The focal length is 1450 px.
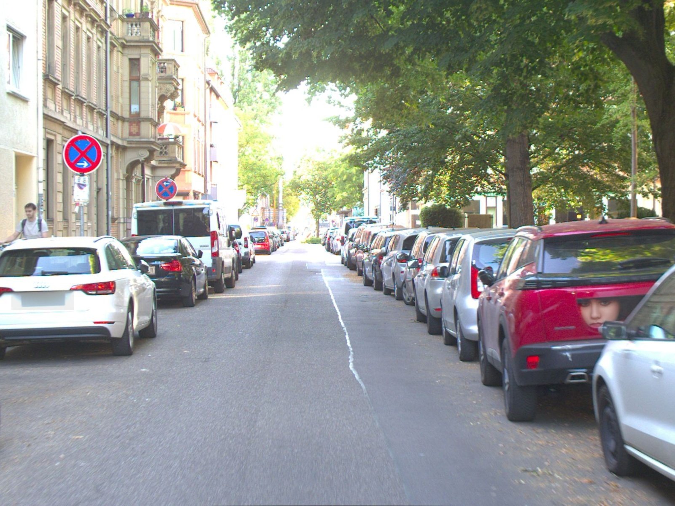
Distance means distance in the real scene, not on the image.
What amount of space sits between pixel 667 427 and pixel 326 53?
68.2ft

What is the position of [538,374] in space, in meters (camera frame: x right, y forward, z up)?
(1.52, 10.96, -0.92)

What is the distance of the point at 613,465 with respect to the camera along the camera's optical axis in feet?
31.4

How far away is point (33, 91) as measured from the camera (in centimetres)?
3304

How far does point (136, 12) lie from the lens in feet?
169

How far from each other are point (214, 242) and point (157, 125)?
19.2 meters

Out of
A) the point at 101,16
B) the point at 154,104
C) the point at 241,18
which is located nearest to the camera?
the point at 241,18

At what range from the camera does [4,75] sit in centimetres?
2955

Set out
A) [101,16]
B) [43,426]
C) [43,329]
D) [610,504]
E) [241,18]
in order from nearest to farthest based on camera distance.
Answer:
1. [610,504]
2. [43,426]
3. [43,329]
4. [241,18]
5. [101,16]

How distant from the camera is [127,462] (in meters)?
9.53

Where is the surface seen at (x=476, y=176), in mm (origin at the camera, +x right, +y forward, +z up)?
(5508, 57152, 3024)

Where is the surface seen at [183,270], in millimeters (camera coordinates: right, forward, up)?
(-2900, 27183, -327)

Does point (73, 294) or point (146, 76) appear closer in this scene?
point (73, 294)

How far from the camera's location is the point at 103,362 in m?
16.5

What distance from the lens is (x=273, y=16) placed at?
30.3 metres

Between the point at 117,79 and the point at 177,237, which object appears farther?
the point at 117,79

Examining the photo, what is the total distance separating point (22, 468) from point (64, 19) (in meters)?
28.7

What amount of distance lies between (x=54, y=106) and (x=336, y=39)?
9.08m

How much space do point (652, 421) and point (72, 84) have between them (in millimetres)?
30453

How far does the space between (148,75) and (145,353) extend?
37.2 m

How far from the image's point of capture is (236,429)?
11.0 meters

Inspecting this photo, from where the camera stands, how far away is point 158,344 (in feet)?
63.3

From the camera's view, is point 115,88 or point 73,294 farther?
point 115,88
